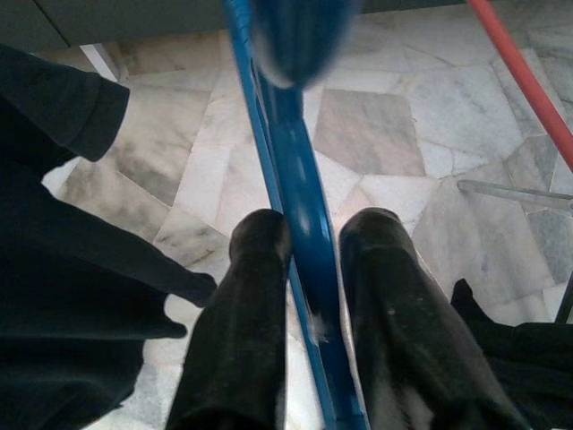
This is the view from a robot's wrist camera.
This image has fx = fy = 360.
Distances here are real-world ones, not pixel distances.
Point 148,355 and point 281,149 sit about 766 millimetres from each other.
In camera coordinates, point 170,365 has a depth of 729 millimetres.
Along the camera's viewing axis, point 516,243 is 781 millimetres out.
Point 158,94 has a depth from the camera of 929 millimetres.
